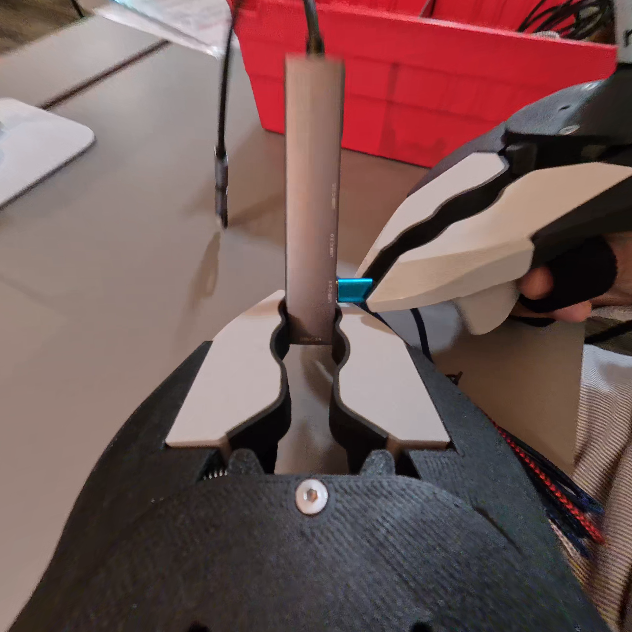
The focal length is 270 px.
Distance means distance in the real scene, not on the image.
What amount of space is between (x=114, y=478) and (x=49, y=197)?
12.48 inches

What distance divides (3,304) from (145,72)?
0.354 m

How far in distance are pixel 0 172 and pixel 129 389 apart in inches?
10.84

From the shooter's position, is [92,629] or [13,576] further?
[13,576]

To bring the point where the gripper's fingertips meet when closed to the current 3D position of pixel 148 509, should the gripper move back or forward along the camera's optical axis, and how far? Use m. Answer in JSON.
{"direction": "back", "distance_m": 0.092}

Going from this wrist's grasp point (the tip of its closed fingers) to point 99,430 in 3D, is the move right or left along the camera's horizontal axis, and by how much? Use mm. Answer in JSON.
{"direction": "left", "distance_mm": 129}

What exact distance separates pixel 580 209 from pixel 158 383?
0.220 m

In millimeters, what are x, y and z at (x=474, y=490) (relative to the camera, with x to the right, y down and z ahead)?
(32, 36, 54)

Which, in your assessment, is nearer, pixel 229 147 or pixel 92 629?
pixel 92 629

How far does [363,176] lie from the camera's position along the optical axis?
264 mm

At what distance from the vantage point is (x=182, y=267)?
214 mm

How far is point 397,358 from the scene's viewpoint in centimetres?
8.7

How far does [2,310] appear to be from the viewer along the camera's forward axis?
194 mm

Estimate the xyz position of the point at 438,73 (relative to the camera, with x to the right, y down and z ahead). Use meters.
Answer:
(0.092, -0.181, 0.199)

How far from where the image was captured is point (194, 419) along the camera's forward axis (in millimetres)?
68

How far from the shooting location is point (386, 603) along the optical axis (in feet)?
0.126

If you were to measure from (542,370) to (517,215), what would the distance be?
0.138 m

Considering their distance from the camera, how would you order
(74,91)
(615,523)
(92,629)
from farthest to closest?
1. (74,91)
2. (615,523)
3. (92,629)

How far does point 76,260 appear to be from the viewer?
0.216 m

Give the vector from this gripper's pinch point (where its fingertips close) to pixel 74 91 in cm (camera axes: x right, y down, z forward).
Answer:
(-30.1, -27.2, 18.9)

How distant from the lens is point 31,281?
8.11 inches

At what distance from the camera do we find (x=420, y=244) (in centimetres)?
12.1

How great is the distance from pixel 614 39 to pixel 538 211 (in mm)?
323

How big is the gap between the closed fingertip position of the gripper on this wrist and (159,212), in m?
0.190

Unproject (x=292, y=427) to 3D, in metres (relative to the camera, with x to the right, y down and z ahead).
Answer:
(-0.014, 0.068, 0.162)

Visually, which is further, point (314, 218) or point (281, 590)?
point (314, 218)

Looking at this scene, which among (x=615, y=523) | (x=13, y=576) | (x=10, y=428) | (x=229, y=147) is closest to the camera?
(x=13, y=576)
